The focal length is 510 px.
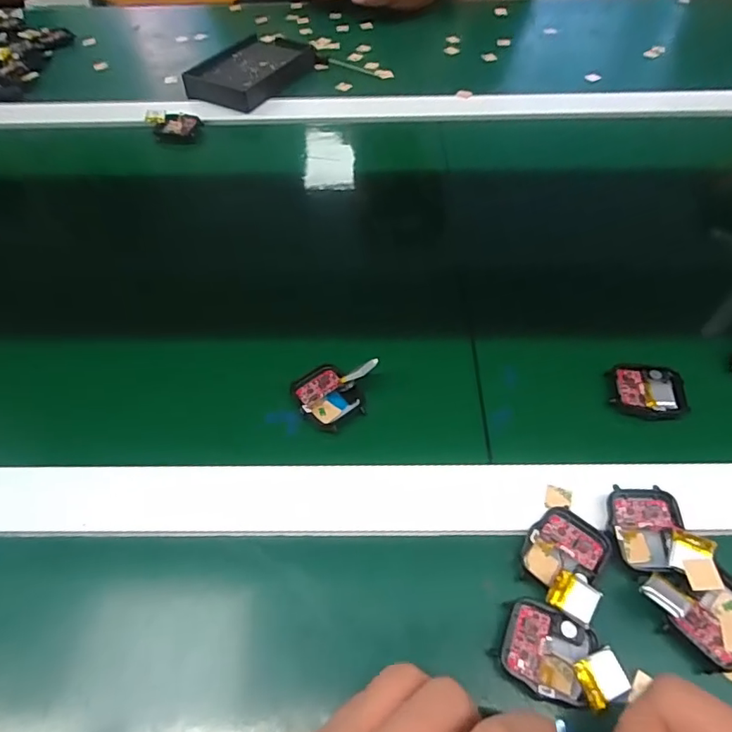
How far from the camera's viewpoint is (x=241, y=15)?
2.366 feet

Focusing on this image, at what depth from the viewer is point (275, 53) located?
60.8cm

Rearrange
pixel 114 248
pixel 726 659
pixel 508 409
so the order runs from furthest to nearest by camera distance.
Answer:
1. pixel 114 248
2. pixel 508 409
3. pixel 726 659

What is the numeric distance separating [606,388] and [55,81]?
696mm

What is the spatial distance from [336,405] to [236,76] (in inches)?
17.32

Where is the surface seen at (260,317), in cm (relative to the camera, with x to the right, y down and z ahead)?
(-21.4, -9.8, 104.1)

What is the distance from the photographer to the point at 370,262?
109.4 cm

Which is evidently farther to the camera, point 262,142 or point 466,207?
point 466,207

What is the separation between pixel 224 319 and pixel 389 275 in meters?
0.365

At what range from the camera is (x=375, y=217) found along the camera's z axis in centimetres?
106.1

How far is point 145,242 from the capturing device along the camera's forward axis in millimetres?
897

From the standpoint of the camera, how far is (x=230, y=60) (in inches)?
23.85

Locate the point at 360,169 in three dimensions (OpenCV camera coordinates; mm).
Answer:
(-10, -388, 1008)

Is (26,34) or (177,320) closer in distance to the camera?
(26,34)

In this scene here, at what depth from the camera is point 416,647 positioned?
0.503 m

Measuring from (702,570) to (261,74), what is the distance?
0.609 meters

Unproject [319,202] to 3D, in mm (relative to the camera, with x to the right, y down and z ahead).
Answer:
(-94, -328, 1023)

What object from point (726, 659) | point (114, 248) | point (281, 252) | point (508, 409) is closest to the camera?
point (726, 659)

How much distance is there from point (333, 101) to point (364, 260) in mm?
522

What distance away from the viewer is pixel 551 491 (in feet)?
0.963

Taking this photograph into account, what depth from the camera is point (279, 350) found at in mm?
1049

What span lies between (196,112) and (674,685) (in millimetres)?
606

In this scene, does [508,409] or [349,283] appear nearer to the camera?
[508,409]
